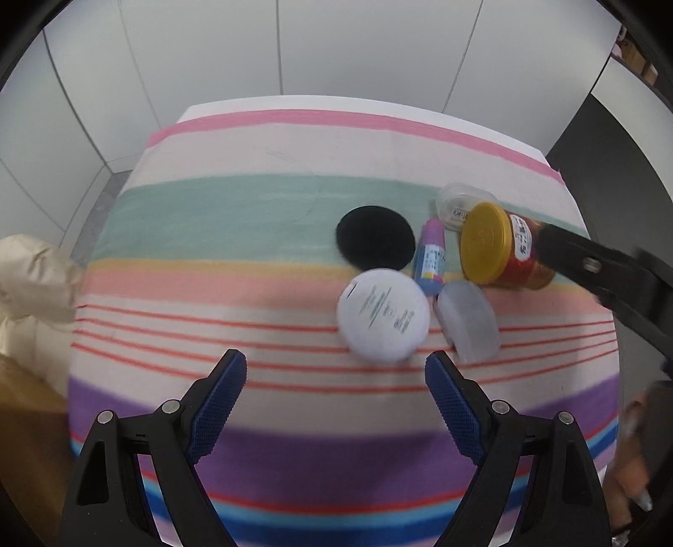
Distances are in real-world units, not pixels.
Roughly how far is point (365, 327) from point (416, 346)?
0.105 ft

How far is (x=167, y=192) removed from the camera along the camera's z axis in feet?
0.628

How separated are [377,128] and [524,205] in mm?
181

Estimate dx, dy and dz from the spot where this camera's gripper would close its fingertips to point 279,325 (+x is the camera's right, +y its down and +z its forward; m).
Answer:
(-0.034, -0.010, 0.024)

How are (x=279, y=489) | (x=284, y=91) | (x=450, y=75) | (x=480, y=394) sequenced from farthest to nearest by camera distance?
1. (x=284, y=91)
2. (x=450, y=75)
3. (x=279, y=489)
4. (x=480, y=394)

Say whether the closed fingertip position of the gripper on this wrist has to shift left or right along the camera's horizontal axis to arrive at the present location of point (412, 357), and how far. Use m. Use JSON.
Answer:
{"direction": "right", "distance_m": 0.049}

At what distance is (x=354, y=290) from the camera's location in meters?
0.152

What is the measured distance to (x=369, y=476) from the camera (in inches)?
4.83

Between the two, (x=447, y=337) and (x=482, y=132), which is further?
(x=482, y=132)

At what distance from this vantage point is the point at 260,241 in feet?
0.577

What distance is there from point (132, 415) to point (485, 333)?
0.246 metres

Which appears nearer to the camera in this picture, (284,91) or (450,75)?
(450,75)

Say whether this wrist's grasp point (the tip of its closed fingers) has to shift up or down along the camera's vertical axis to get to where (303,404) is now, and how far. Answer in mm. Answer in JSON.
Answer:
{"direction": "down", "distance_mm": 34}

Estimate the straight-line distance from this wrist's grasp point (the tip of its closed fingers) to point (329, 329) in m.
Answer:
0.027

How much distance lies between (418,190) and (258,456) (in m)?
0.231

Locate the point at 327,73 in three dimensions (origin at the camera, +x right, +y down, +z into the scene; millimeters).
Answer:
(-17, -558, 514)

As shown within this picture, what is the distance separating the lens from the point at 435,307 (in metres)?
0.162

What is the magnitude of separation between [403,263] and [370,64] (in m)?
0.633

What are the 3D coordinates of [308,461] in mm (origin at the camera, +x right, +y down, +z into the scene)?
(-15, 103, 125)

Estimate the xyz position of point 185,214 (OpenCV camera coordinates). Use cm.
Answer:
(-12.2, -5.8, 18.2)

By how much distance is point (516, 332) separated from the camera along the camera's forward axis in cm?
16.1

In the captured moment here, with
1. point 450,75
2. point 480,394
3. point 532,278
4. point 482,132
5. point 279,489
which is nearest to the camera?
point 480,394

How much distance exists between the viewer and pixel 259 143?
0.712ft

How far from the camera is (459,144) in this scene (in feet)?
0.790

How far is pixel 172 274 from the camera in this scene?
6.39 inches

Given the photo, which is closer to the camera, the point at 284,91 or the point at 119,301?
the point at 119,301

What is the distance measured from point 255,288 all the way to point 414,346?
0.104 metres
